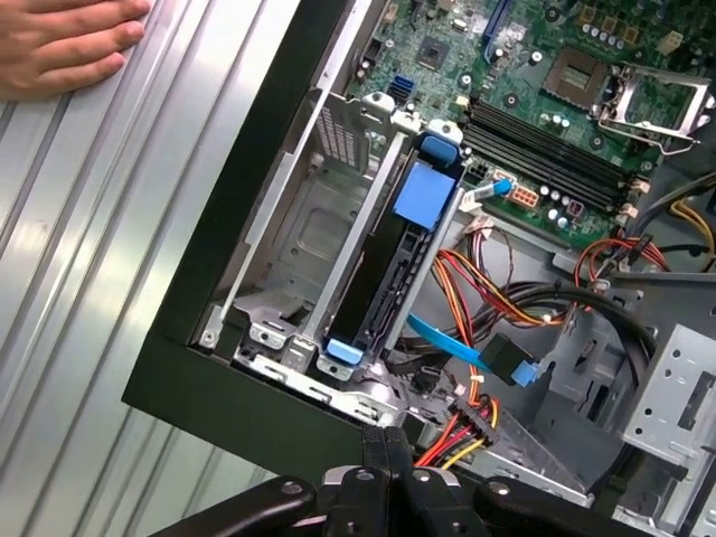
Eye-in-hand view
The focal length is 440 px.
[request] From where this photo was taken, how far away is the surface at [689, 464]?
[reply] 20.6 centimetres
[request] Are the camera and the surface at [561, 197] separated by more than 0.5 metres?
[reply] No
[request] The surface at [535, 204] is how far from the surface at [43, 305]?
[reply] 41.2 centimetres
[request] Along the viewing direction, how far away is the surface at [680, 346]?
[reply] 20.4 centimetres
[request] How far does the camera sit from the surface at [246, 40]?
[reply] 36.5 centimetres
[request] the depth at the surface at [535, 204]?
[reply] 33.8 centimetres
